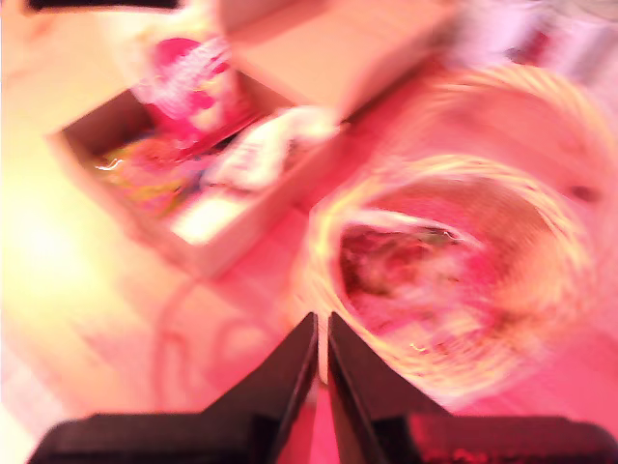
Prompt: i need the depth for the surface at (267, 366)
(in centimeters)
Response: 9.6 centimeters.

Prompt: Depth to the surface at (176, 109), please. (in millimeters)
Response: 469 millimeters.

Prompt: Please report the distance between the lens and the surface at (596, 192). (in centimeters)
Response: 52.9 centimeters.

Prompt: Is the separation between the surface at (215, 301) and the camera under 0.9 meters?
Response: Yes.

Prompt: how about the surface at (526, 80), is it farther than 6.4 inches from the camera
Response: Yes.

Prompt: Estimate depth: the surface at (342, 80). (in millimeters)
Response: 517 millimeters.

